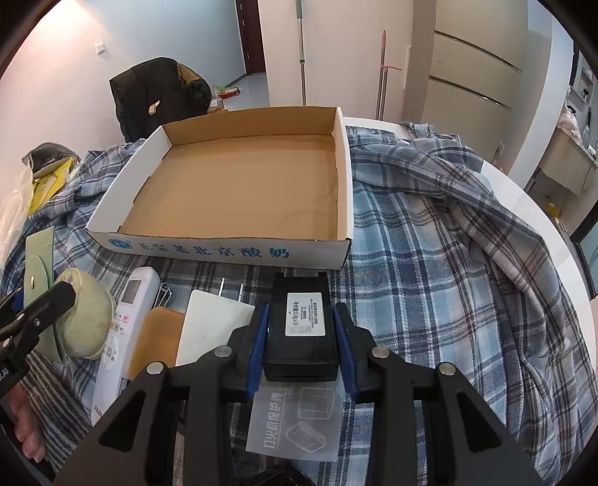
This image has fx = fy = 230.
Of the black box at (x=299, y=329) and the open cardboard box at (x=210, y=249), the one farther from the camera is the open cardboard box.
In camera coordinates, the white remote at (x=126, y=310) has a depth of 0.129 metres.
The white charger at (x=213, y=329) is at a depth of 0.110 metres.
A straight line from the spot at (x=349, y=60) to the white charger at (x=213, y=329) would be 1.575 metres long.
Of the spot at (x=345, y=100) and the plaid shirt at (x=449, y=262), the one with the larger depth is the spot at (x=345, y=100).
